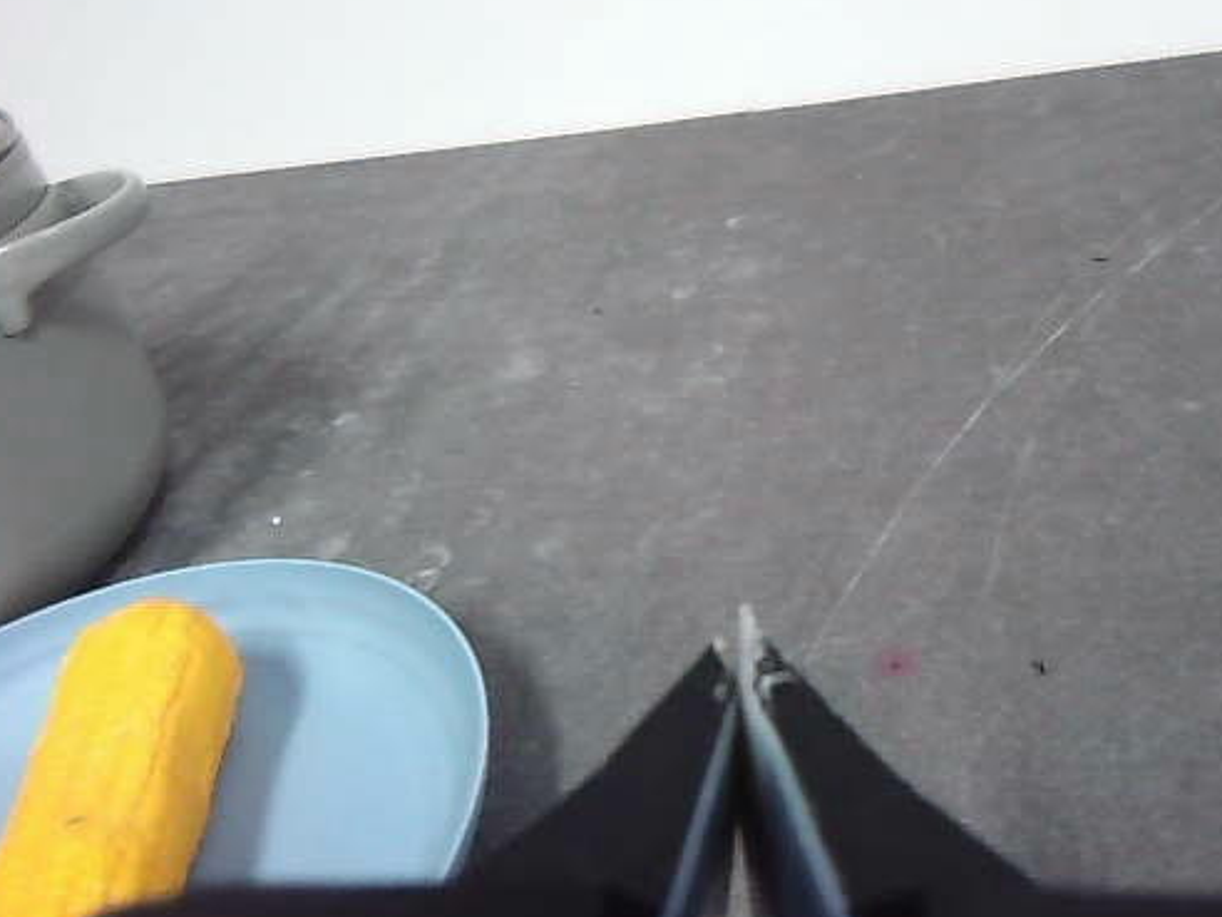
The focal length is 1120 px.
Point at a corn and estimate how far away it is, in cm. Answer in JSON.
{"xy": [108, 818], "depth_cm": 24.4}
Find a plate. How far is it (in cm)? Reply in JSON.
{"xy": [356, 756], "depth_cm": 29.5}
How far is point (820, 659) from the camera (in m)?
0.31
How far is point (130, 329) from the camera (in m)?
0.40
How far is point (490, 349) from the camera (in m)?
0.50
